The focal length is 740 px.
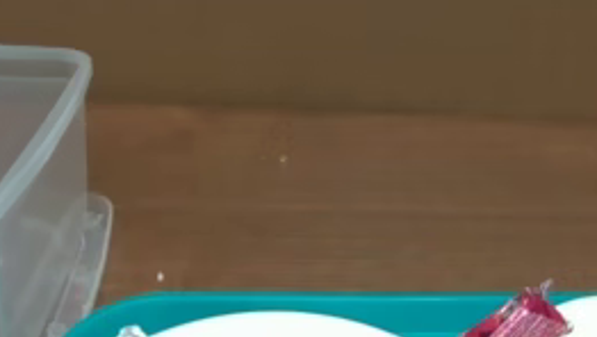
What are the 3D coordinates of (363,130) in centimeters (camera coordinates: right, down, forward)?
(5.3, -2.9, 58.8)

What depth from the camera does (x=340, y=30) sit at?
0.593m

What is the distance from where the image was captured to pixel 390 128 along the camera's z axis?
1.950 ft

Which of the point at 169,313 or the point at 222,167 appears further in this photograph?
the point at 222,167

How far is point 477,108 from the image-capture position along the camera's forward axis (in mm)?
622

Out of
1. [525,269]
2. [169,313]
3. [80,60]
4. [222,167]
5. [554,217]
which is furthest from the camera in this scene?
[222,167]

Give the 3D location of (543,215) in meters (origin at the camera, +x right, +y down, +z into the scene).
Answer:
(0.164, 0.031, 0.482)

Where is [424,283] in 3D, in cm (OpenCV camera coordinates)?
(7.2, 6.5, 41.0)

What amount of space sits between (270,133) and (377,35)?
0.117 m

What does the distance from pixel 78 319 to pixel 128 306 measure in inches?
1.02

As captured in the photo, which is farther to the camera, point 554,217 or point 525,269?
point 554,217

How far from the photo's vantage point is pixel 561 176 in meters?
0.534

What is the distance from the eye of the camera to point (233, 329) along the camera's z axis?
1.103 ft

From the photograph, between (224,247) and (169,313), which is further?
(224,247)

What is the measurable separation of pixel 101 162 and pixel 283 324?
237 mm

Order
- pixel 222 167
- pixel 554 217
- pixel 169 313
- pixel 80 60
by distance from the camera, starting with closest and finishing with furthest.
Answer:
pixel 169 313 → pixel 80 60 → pixel 554 217 → pixel 222 167

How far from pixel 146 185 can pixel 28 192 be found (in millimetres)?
205

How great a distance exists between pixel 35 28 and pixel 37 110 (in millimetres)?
204

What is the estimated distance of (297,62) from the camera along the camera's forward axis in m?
0.605

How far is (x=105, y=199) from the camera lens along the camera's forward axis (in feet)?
1.488

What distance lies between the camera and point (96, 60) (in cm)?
60.6

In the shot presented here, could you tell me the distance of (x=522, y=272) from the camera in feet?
1.383

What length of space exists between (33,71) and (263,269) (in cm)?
16.0
